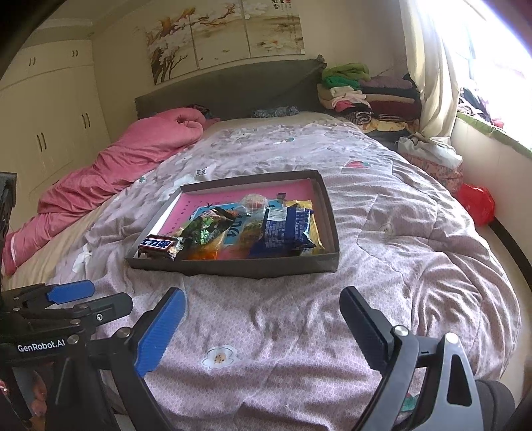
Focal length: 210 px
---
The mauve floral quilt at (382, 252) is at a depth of 24 cm.
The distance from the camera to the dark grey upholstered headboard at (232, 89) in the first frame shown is 171 cm.
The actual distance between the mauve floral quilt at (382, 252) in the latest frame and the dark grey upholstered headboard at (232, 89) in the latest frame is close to 215 cm.
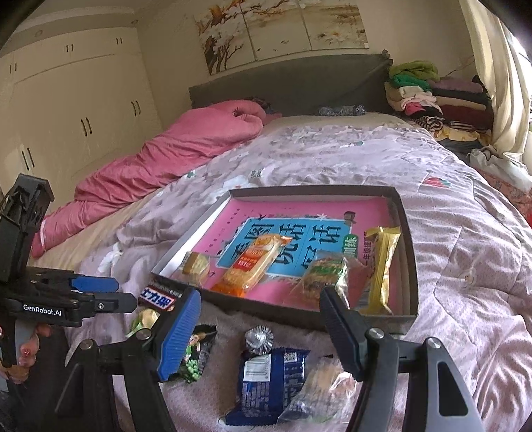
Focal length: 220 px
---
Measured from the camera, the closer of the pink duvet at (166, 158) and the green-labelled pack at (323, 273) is the green-labelled pack.
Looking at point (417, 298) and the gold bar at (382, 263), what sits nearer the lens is point (417, 298).
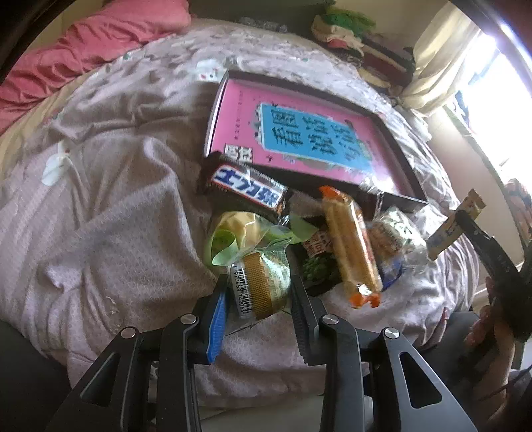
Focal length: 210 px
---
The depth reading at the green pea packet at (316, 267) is 16 cm.
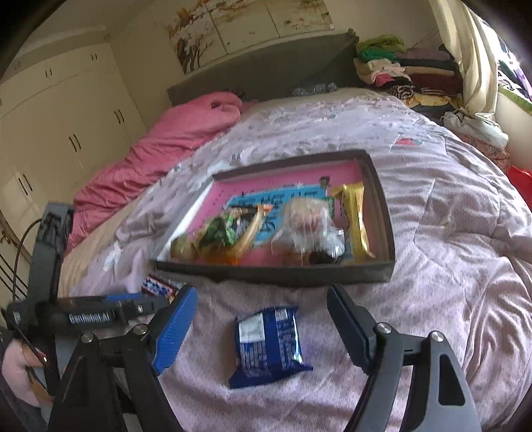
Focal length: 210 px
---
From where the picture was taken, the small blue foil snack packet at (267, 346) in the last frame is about 15 cm away.
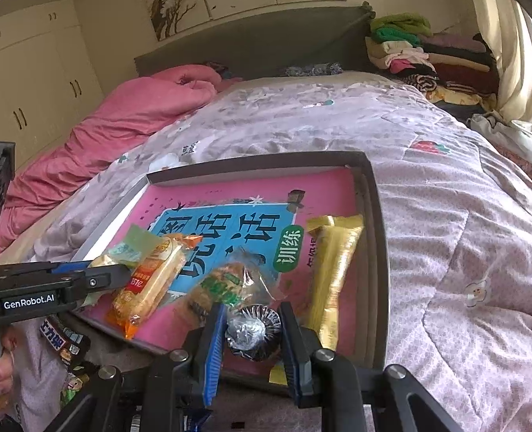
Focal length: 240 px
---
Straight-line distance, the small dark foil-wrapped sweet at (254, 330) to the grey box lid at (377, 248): 10 cm.
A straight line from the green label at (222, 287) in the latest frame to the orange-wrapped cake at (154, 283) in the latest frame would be 6 cm long.
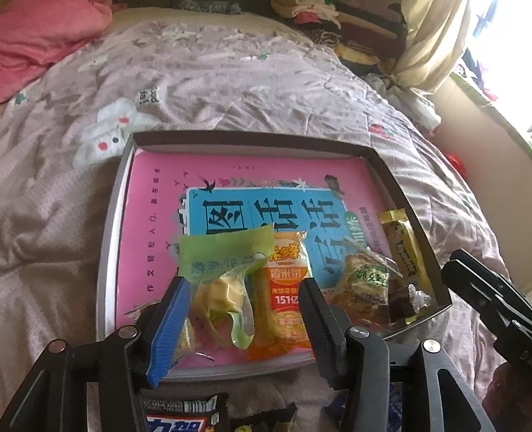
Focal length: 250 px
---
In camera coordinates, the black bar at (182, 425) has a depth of 11 cm.
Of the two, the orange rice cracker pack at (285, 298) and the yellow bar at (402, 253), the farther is the yellow bar.
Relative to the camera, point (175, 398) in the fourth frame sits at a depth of 14 cm.
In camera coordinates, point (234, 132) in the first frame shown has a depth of 95 cm.
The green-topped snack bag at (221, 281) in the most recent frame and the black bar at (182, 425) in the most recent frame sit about 10 cm from each other.
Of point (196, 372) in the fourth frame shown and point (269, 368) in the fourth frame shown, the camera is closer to point (269, 368) in the fourth frame shown.
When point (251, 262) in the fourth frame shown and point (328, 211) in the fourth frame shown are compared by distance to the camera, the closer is point (328, 211) in the fourth frame shown.
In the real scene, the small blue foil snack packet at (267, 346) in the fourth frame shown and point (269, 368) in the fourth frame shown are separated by 2 cm, point to point.
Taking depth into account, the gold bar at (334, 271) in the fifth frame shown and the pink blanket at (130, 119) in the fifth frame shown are 79 cm apart.
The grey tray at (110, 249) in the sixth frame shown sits 16 cm from the camera.
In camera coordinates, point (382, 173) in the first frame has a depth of 41 cm.
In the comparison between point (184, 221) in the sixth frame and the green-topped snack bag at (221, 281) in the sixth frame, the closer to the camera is the green-topped snack bag at (221, 281) in the sixth frame.
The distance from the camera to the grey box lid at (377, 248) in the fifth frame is 14 cm.
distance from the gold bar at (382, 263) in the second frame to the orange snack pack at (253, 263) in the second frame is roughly 13 cm
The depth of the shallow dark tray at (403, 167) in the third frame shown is 27 cm.
